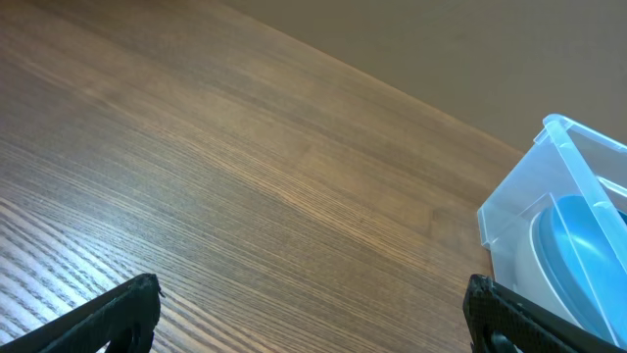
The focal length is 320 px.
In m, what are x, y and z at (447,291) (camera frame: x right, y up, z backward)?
(0.124, -0.107, -0.295)

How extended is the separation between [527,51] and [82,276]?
620 millimetres

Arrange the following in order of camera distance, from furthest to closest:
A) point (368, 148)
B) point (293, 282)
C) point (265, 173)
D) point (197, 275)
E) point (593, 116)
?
point (593, 116) > point (368, 148) > point (265, 173) > point (293, 282) > point (197, 275)

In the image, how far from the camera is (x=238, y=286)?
0.235 metres

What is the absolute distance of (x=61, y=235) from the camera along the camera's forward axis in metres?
0.219

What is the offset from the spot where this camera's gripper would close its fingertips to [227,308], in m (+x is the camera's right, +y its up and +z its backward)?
(-0.060, -0.058, -0.127)

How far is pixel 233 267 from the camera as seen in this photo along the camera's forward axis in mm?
244

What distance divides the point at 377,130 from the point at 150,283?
1.319 feet

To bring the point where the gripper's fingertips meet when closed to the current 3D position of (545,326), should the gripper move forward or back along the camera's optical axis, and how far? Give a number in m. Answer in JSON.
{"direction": "back", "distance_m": 0.031}

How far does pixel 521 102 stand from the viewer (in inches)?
21.07

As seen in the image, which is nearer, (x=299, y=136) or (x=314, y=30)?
(x=299, y=136)

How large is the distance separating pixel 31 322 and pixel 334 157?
0.963ft

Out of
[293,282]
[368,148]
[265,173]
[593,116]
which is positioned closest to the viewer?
[293,282]

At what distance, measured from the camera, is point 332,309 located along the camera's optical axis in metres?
0.246

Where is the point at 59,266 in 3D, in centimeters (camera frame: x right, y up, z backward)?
(-16.7, -5.8, -20.6)

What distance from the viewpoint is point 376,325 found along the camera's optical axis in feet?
0.817

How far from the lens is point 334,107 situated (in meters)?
0.464

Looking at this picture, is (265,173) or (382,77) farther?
(382,77)

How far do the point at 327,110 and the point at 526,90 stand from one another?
34.5 centimetres

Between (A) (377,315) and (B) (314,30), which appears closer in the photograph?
(A) (377,315)

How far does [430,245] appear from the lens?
330mm

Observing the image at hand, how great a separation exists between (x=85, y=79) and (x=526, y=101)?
2.079 ft

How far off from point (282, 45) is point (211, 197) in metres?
0.369

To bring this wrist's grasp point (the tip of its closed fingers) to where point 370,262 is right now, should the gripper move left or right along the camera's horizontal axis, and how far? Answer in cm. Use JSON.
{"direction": "right", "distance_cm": 5.2}

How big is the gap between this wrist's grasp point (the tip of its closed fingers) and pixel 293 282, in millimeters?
164

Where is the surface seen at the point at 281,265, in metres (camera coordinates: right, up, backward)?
(-0.027, -0.071, -0.259)

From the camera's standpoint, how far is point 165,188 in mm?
273
